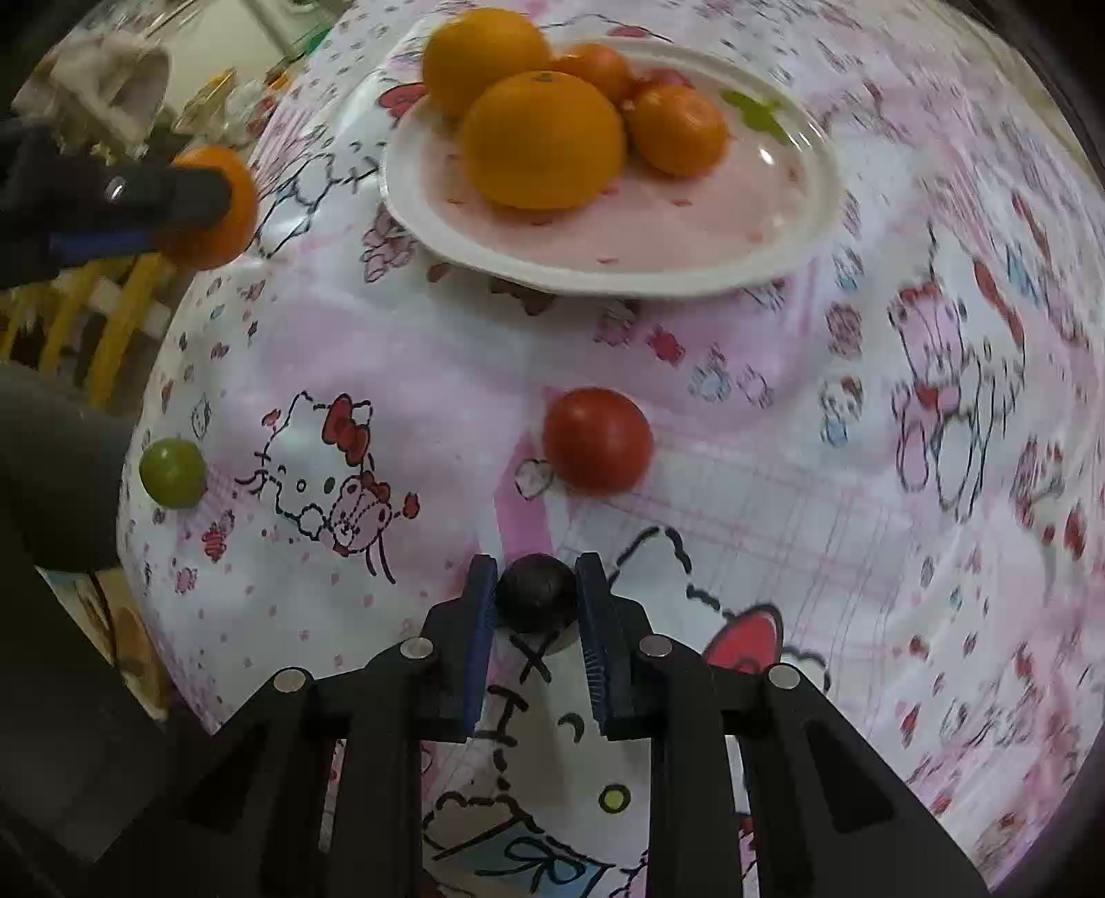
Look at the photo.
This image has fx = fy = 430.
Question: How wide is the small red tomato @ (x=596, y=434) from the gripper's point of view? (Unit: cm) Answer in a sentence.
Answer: The breadth of the small red tomato @ (x=596, y=434) is about 3.1 centimeters.

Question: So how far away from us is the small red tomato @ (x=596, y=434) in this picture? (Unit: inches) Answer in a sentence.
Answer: The range from the camera to the small red tomato @ (x=596, y=434) is 4.4 inches.

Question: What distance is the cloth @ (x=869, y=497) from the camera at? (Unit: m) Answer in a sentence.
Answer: From the lens, the cloth @ (x=869, y=497) is about 0.105 meters away.

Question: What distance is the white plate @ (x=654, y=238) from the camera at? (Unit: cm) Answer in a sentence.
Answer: The white plate @ (x=654, y=238) sits 14.1 centimeters from the camera.

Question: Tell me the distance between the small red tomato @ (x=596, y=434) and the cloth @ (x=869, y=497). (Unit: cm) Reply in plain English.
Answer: Straight-line distance, the small red tomato @ (x=596, y=434) to the cloth @ (x=869, y=497): 9.3 centimeters.

